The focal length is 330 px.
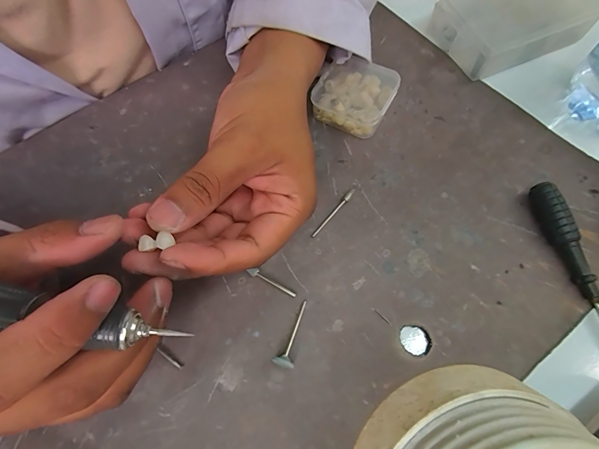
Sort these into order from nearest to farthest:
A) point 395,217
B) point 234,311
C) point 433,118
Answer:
point 234,311 < point 395,217 < point 433,118

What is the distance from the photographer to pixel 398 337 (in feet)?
0.66

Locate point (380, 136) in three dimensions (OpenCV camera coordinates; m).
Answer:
(0.063, -0.068, 0.259)

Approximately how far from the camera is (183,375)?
0.635 ft

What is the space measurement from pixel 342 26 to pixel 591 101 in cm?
19.2

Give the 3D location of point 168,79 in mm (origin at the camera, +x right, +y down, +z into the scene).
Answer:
(-108, -121, 275)

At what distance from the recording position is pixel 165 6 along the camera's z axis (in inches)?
9.19

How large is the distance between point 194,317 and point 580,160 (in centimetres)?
29.2

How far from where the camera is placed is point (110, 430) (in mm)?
183

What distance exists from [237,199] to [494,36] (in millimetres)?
235

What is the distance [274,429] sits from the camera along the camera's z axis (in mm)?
181

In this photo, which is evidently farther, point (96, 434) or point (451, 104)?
point (451, 104)

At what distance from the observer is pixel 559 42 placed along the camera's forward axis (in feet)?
0.92

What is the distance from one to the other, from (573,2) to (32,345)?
40.4cm

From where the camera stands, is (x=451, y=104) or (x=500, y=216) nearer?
(x=500, y=216)

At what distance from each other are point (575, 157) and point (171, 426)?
32.4cm

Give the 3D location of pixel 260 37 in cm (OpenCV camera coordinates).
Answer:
(-2.6, -12.4, 22.0)

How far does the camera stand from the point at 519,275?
0.695 ft

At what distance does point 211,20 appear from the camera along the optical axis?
273 mm

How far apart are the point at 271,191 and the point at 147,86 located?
17.4 cm

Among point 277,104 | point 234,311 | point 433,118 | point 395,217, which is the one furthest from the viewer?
point 433,118

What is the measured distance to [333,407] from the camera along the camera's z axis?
0.610 ft

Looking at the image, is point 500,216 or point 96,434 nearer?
point 96,434
